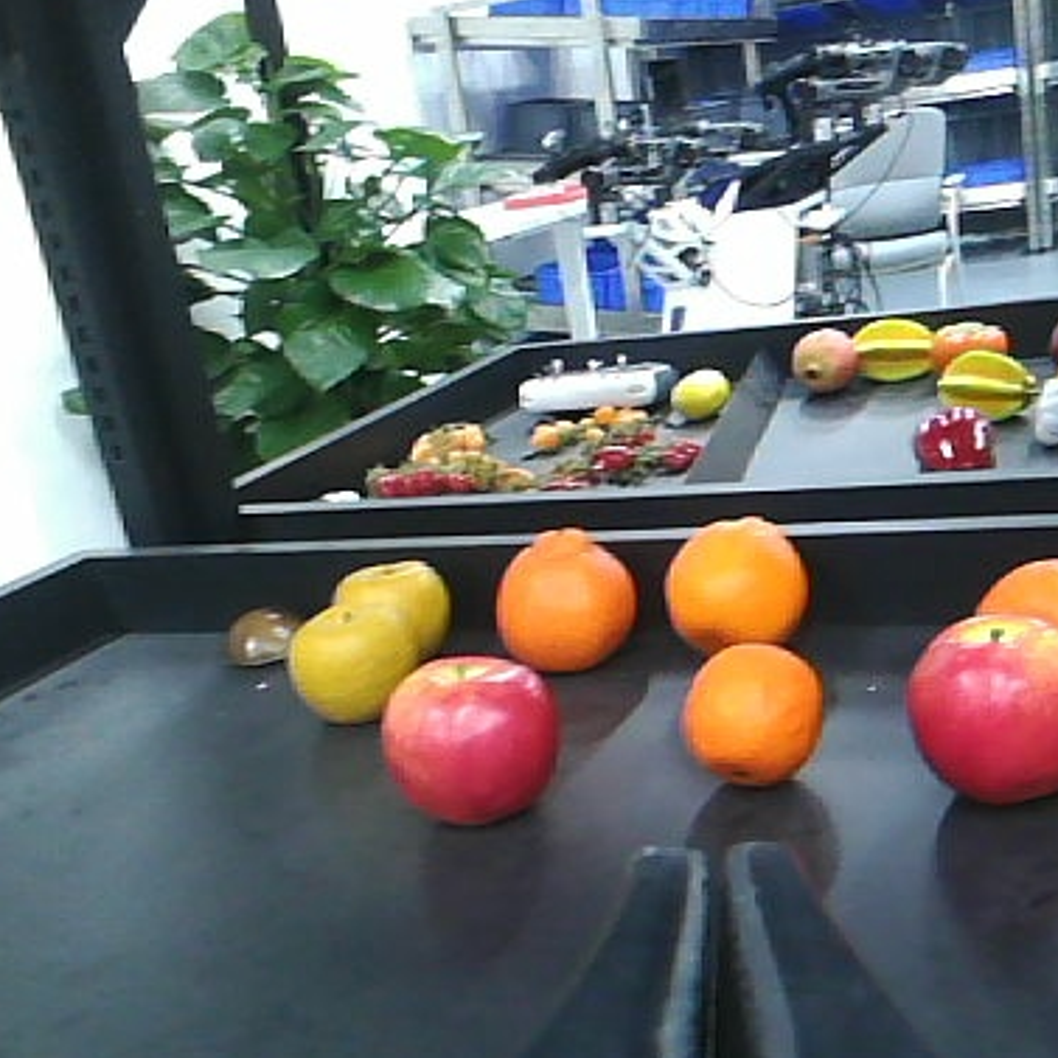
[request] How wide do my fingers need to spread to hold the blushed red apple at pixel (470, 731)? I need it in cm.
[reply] around 9.4 centimeters
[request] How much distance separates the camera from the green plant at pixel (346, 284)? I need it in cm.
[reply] around 247.8 centimeters
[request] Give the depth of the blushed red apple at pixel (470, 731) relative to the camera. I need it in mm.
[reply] around 728 millimeters
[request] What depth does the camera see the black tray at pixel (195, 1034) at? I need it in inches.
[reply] around 24.2 inches
